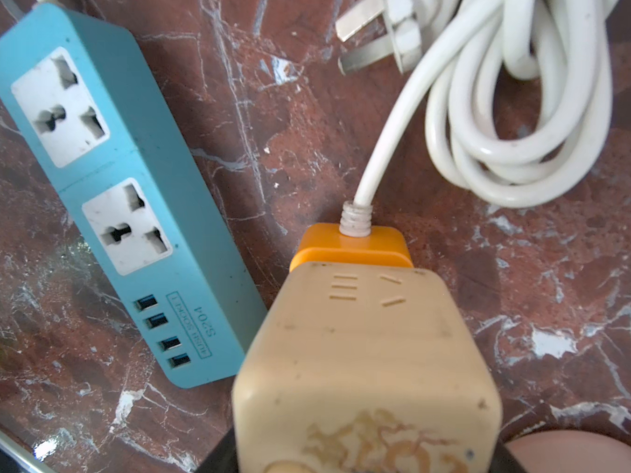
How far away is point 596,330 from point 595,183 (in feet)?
0.214

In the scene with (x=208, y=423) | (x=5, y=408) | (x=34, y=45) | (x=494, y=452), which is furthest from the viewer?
(x=5, y=408)

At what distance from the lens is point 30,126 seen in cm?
15.2

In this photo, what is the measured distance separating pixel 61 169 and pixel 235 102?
0.260ft

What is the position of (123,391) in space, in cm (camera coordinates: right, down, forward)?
(-12.8, 9.9, 23.0)

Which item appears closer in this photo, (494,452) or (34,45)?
(494,452)

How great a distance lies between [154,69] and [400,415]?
172 mm

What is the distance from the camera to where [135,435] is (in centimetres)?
24.0

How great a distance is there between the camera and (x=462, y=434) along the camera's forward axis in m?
0.058

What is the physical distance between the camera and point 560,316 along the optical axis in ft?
0.438

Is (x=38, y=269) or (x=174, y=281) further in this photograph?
(x=38, y=269)

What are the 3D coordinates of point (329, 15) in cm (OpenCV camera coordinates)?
(0.7, -8.4, 13.2)

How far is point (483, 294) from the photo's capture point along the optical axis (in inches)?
5.58

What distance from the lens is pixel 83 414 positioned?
0.249 m

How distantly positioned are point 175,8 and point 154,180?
7.2 centimetres

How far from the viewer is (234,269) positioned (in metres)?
0.165

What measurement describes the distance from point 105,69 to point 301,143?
0.265 ft

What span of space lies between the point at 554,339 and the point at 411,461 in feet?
0.404

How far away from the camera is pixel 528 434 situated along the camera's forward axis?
0.503 ft

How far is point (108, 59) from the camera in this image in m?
0.144

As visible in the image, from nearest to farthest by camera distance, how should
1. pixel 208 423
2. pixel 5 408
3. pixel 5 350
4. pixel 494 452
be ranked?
pixel 494 452
pixel 208 423
pixel 5 350
pixel 5 408

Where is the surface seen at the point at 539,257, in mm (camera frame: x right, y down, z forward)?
(102, 9, 130)

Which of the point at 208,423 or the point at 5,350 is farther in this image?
the point at 5,350
